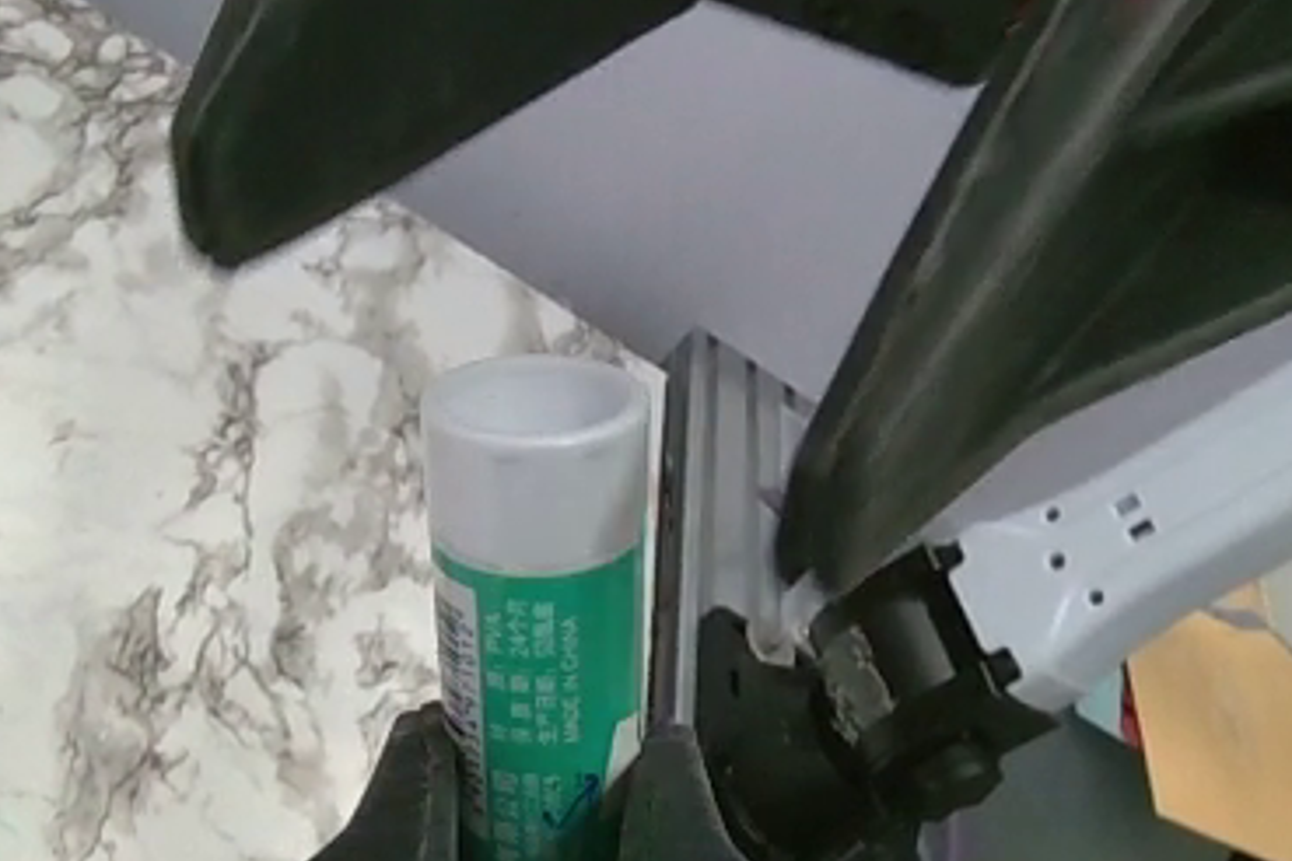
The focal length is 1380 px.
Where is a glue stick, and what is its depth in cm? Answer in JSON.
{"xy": [537, 439], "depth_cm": 11.2}
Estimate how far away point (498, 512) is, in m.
0.11
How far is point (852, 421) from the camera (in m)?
0.09
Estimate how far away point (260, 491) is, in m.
0.53
